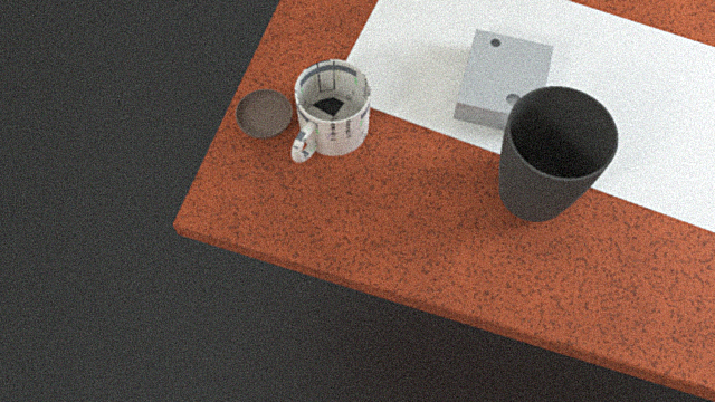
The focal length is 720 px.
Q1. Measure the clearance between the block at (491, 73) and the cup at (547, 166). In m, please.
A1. 0.02

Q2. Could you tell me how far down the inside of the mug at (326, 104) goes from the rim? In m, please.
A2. 0.06

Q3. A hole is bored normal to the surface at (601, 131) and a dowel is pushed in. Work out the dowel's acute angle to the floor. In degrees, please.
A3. 3

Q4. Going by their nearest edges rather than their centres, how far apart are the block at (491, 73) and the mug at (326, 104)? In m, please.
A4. 0.09

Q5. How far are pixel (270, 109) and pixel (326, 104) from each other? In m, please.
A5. 0.06

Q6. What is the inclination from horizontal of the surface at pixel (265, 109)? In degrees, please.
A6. 0

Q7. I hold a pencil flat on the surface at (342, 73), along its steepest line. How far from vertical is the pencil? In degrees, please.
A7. 1

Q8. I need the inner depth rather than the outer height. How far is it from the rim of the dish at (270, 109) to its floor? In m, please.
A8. 0.01

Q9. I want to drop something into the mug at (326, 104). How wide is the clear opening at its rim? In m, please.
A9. 0.07

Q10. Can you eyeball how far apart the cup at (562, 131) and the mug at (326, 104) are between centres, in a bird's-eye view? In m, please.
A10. 0.22

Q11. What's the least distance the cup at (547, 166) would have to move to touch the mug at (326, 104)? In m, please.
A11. 0.14

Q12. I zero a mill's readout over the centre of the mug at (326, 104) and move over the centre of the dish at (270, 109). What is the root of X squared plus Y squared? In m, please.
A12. 0.08

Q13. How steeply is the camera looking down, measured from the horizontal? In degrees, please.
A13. 64

